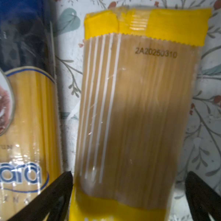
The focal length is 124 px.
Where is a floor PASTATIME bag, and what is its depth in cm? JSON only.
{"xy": [134, 114], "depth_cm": 8.3}
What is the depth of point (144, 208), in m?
0.09
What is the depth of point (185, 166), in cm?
10.6
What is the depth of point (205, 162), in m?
0.10
